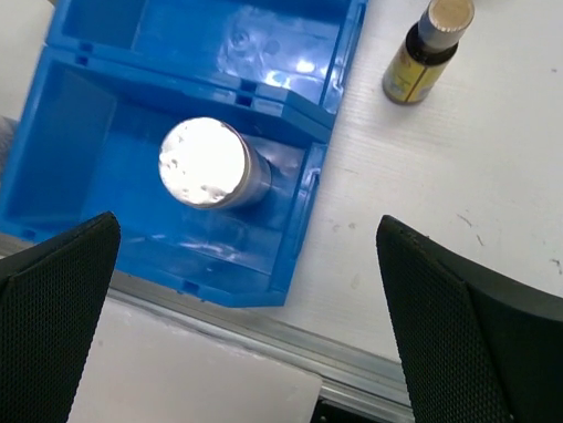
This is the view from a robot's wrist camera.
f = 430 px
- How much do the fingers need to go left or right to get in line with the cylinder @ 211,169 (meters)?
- 0.028 meters left.
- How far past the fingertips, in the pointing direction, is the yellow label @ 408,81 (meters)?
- 0.201 meters.
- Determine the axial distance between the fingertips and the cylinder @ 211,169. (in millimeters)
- 95 millimeters.
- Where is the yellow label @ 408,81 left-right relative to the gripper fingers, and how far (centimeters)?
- 12.2 centimeters right.
